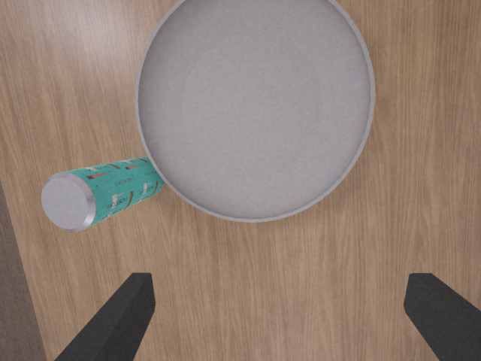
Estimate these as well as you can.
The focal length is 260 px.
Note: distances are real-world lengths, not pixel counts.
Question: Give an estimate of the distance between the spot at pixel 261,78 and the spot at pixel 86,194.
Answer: About 214 mm.

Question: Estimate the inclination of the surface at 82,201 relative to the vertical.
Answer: About 89°.

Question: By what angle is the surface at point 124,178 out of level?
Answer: About 90°.

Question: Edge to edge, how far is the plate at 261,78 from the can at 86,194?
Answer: About 4 mm.

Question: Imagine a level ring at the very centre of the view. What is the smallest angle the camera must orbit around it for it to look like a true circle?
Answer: About 15°.

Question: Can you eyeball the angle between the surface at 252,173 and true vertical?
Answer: About 90°.

